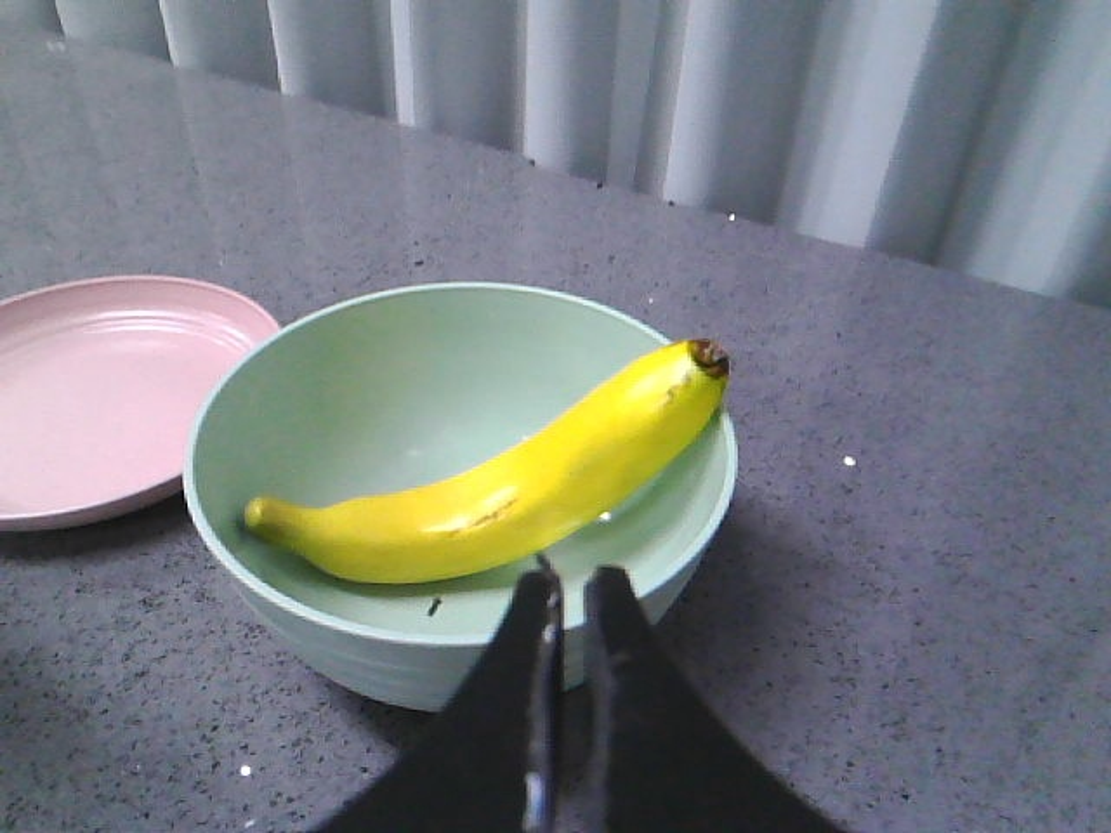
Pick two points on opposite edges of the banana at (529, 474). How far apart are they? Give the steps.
Actual span ≈ 16.6 cm
Endpoints: (304, 558), (717, 405)
Span in pixels = √((717 − 304)² + (558 − 405)²) = 440 px
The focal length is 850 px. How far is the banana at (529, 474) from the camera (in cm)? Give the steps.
Depth = focal length × actual span / span in pixels = 850 × 16.6 / 440 = 32.1 cm
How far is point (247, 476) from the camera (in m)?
0.325
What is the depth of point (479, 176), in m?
0.711
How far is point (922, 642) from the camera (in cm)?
35.8
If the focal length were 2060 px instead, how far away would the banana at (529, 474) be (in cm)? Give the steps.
Depth = focal length × actual span / span in pixels = 2060 × 16.6 / 440 = 77.7 cm
